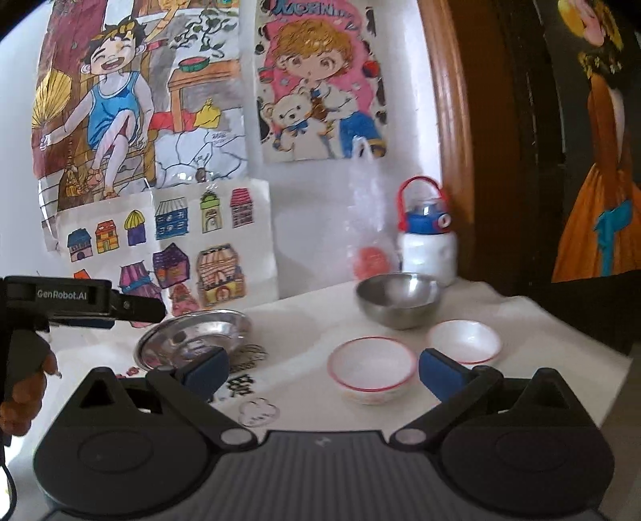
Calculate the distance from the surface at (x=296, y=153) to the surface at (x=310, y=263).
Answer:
19.7cm
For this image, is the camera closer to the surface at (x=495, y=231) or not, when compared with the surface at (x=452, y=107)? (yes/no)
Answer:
no
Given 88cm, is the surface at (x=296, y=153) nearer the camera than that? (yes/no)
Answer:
yes
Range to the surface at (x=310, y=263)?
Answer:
54.1cm
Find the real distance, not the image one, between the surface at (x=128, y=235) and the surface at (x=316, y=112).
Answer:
37.5cm
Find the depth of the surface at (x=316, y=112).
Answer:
46.3cm
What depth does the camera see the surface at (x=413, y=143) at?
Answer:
56.6cm
